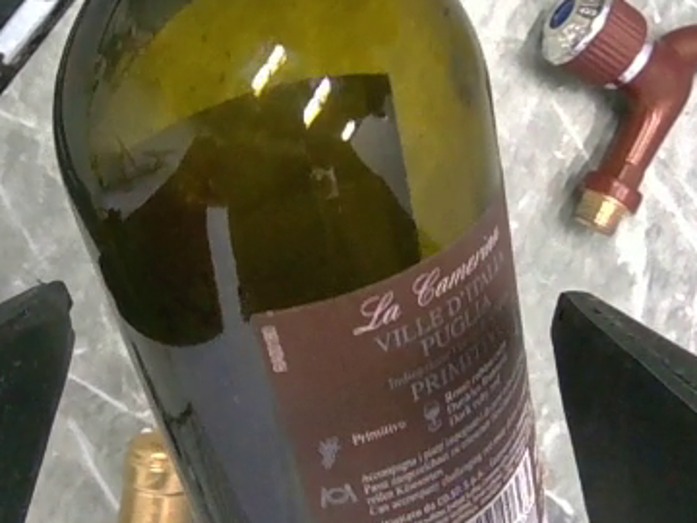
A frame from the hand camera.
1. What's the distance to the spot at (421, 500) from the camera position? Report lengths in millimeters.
Its depth is about 143 millimeters.
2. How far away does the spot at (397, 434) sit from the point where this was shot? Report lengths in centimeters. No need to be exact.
13 centimeters or so.
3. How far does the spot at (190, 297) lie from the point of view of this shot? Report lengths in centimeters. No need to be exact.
The camera is 13 centimeters from the spot at (190, 297).
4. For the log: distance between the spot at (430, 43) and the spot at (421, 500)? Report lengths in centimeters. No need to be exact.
Around 7 centimeters, point to point.
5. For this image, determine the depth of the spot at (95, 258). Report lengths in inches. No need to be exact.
It's 6 inches away.
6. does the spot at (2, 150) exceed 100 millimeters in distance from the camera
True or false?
true
